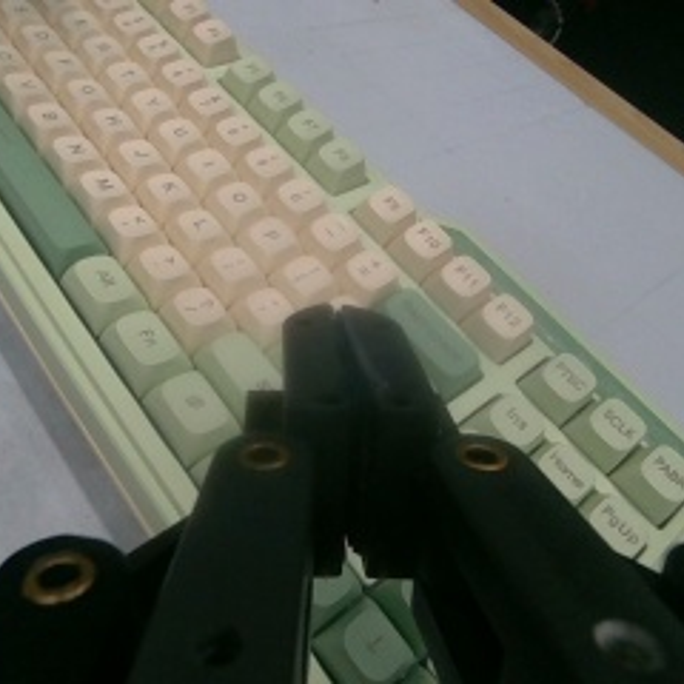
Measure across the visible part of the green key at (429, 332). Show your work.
Actual size ≈ 3.6 cm
Edges: (400, 290), (466, 386)
Size in the image = √((466 - 400)² + (386 - 290)²) = 116 px
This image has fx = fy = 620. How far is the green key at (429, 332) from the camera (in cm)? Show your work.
Distance from the camera = focal length · actual size / size in the image = 620 · 3.6 / 116 = 19.2 cm
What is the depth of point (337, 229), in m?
0.21
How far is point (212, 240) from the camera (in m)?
0.20
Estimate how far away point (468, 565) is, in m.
0.06
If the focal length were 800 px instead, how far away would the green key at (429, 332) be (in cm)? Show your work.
Distance from the camera = focal length · actual size / size in the image = 800 · 3.6 / 116 = 24.8 cm
